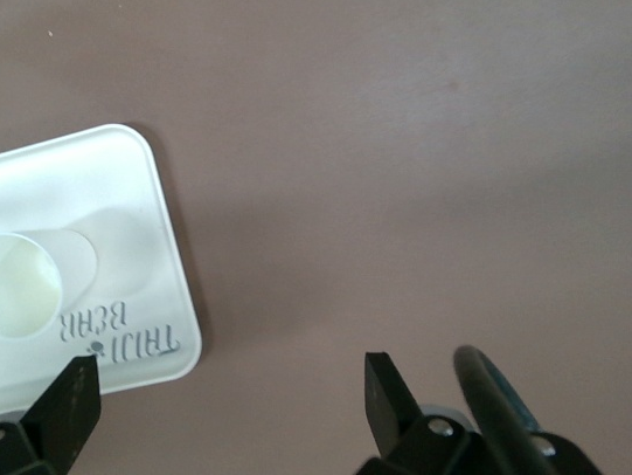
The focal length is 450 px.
**Question:** Is nudging the cup to the right in the camera frame the way to close the gap between it and the gripper?
**Answer:** yes

**Question:** In a sideways sweep starting at the far left edge of the camera view, does the gripper line up with the cup after or before its current spot?
**Answer:** before

